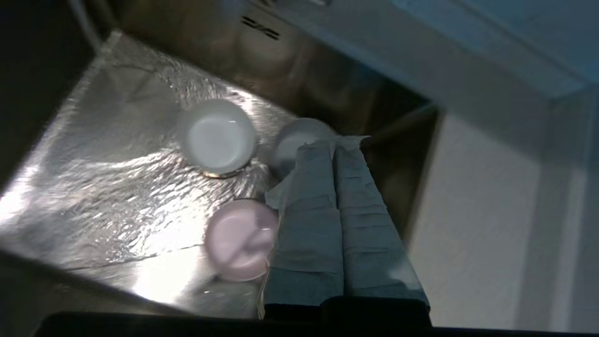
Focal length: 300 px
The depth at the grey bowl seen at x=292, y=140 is 52.4 centimeters.
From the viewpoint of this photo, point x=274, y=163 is 53.4 centimeters away.
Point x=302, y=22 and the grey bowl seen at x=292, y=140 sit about 19.8 centimeters from each other.
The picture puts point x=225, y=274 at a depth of 46.2 centimeters.
